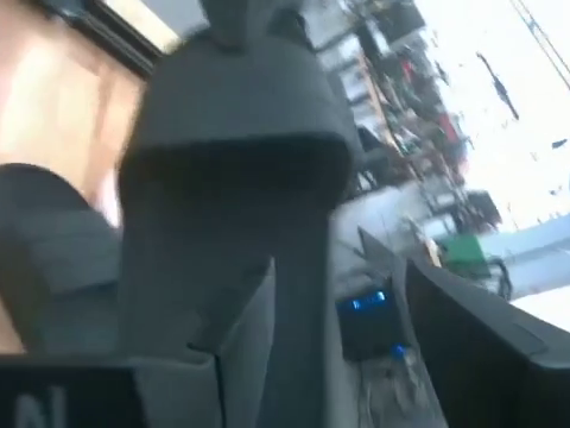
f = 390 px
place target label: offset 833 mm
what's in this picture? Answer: A blurry, tilted view of a cluttered indoor workspace, with large dark grey parts up close, a small dark box with a blue lit display, and a bright area at the right.
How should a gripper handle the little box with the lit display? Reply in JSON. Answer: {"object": "small dark box with blue lit display", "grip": "hold by the sides of the casing", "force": "gentle", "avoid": "pressing on the display or pulling any attached cables"}
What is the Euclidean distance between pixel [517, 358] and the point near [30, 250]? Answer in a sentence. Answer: The point near [30, 250] lies at a distance from pixel [517, 358] of about 323 millimeters.
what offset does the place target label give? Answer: The label gives an offset of 833 mm.
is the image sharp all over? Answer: No, much of it is blurry.
